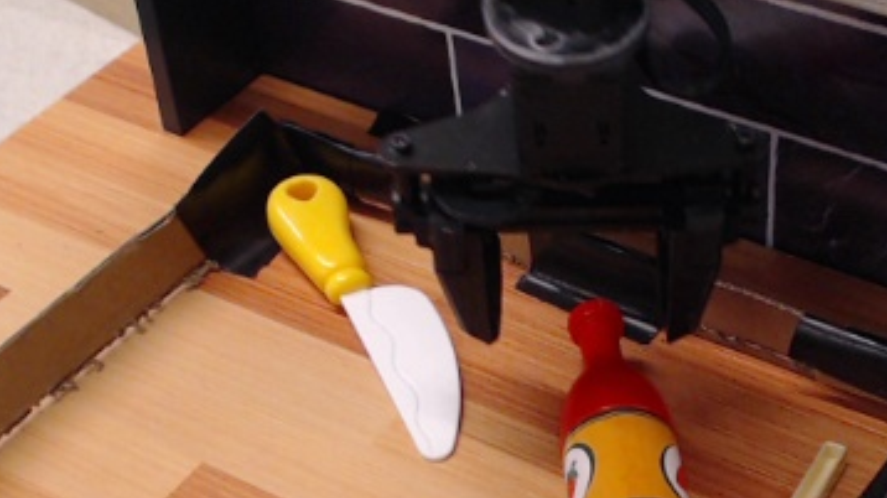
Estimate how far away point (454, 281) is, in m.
0.421
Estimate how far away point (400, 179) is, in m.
0.406
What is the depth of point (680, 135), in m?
0.404
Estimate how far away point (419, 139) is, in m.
0.401
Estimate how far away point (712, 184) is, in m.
0.408
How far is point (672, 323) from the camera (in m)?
0.441
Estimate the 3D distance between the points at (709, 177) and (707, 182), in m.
0.002
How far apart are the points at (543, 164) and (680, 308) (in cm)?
6.6
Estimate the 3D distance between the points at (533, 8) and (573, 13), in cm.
1.1
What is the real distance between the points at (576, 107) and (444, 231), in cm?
5.4
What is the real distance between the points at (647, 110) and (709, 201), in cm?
3.0
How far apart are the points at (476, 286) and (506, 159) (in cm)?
4.2
